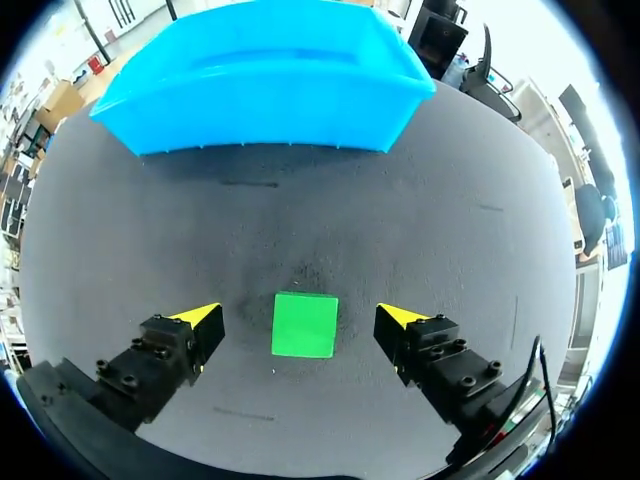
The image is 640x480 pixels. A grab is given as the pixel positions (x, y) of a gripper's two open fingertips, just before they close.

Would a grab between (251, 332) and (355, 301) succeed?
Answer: Yes

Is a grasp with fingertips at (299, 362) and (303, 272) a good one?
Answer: Yes

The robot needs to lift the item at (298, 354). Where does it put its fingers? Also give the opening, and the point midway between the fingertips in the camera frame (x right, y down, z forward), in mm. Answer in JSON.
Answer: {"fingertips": [[257, 316], [350, 319]], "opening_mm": 50, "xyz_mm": [-2, 46, 106]}

